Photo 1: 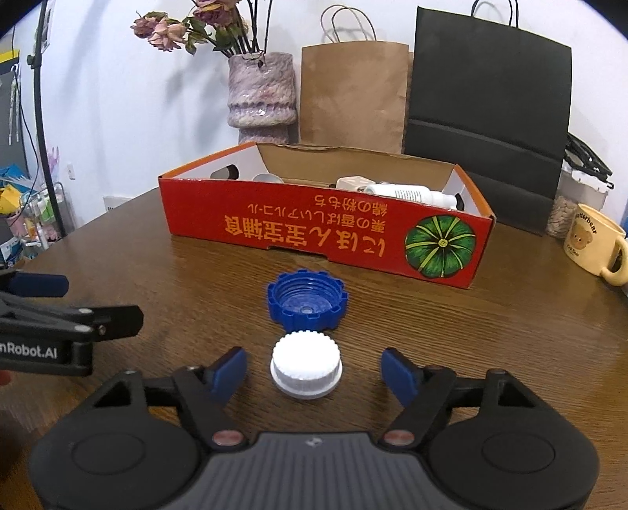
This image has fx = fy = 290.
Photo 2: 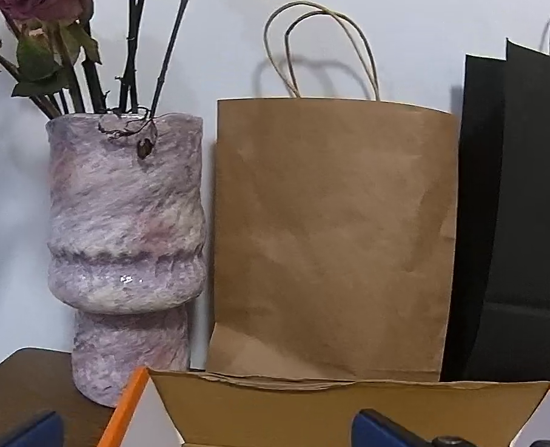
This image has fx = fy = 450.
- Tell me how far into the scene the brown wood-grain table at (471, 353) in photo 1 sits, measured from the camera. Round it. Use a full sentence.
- The brown wood-grain table at (471, 353) in photo 1 sits 18cm from the camera.
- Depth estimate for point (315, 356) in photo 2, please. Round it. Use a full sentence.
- The z-distance from the camera to point (315, 356) in photo 2 is 36cm.
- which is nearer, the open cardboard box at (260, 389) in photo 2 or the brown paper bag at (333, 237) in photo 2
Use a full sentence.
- Of the open cardboard box at (260, 389) in photo 2 and the brown paper bag at (333, 237) in photo 2, nearest the camera position is the open cardboard box.
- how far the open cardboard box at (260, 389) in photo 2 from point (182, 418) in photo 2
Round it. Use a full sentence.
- The segment joining the open cardboard box at (260, 389) in photo 2 and point (182, 418) in photo 2 has a length of 6cm.
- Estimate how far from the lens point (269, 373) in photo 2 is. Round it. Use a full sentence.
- As far as I can tell, point (269, 373) in photo 2 is 37cm from the camera.
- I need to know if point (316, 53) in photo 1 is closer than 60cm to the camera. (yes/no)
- Yes.
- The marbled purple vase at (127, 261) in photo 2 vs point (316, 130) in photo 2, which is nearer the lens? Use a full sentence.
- Looking at the marbled purple vase at (127, 261) in photo 2 and point (316, 130) in photo 2, the camera sits closer to the marbled purple vase at (127, 261) in photo 2.
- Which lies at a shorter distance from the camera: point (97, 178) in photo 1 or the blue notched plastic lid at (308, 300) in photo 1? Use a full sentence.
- Comparing how far point (97, 178) in photo 1 and the blue notched plastic lid at (308, 300) in photo 1 are from the camera, the nearer is the blue notched plastic lid at (308, 300) in photo 1.
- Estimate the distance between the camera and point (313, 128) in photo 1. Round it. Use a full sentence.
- Relative to the camera, point (313, 128) in photo 1 sits at a depth of 49cm.
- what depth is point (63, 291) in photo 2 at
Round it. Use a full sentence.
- Measured from the camera, point (63, 291) in photo 2 is 31cm away.
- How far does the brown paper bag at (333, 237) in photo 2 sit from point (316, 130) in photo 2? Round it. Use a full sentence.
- Point (316, 130) in photo 2 and the brown paper bag at (333, 237) in photo 2 are 9cm apart.
